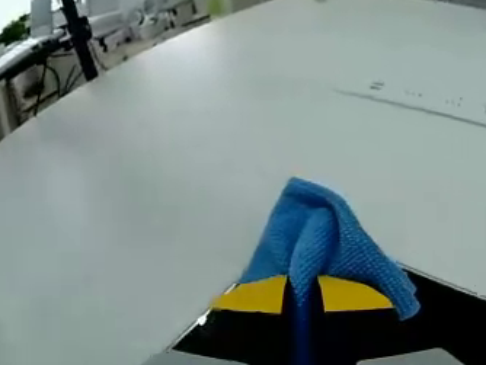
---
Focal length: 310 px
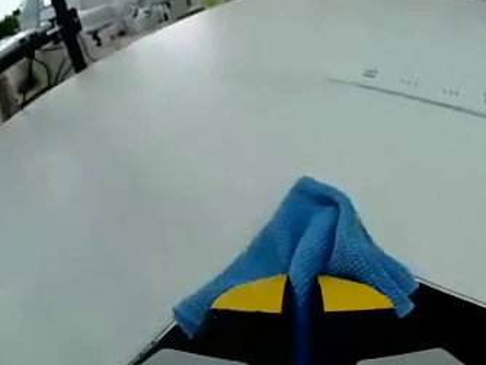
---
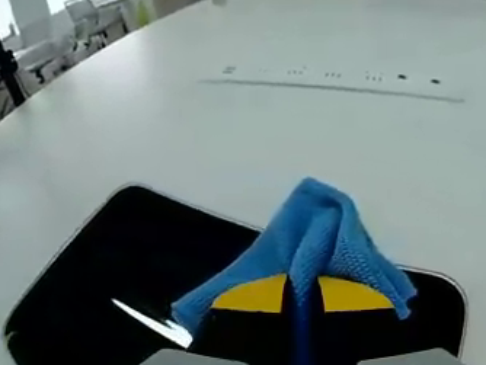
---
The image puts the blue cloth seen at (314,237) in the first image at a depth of 12.1 centimetres.
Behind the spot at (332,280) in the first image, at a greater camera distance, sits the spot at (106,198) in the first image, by 14.0 centimetres.
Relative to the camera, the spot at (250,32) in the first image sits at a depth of 53.4 centimetres.
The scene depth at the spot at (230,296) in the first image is 10.0 centimetres.
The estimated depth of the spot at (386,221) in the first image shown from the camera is 17.1 centimetres.
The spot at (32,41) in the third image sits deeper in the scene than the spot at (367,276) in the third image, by 321.4 centimetres.
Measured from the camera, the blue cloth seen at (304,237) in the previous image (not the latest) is 12.5 centimetres away.
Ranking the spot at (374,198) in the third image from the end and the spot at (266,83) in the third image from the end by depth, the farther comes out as the spot at (266,83) in the third image from the end.
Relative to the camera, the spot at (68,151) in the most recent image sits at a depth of 29.9 centimetres.
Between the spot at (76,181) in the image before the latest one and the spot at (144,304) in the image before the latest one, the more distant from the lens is the spot at (76,181) in the image before the latest one.
